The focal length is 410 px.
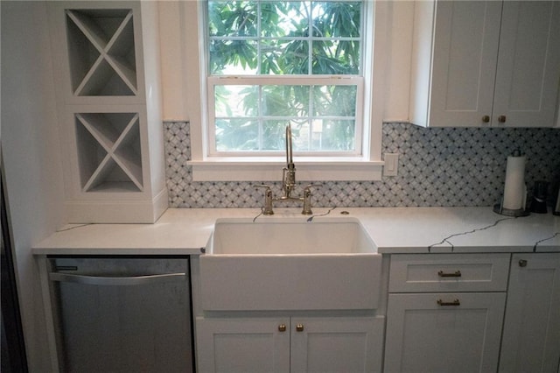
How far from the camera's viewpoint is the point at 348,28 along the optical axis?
2168 mm

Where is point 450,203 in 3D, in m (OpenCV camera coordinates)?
(0.94, 0.09, 2.24)

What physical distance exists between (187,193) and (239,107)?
0.55 metres

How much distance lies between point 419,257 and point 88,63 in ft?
5.79

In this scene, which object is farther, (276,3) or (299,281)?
(276,3)

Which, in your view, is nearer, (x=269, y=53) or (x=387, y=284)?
(x=387, y=284)

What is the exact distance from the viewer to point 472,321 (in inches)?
68.1

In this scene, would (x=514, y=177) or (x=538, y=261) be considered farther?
(x=514, y=177)

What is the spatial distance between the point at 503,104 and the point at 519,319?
3.09 ft

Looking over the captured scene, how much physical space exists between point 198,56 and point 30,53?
0.73 meters

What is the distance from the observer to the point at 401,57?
6.81 ft

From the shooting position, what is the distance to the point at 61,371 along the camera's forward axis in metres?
1.74

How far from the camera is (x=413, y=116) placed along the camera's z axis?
207cm

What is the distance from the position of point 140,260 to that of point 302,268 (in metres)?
0.66

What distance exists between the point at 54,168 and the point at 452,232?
1792mm

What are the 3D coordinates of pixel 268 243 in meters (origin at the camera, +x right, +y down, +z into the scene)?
(-0.06, 0.29, 2.09)

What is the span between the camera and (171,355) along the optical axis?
1.72 meters

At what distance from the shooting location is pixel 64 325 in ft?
5.56

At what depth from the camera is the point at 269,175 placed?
217 centimetres

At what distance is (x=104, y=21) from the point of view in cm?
196

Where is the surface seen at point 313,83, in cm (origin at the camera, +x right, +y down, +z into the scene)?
(18, -55, 219)
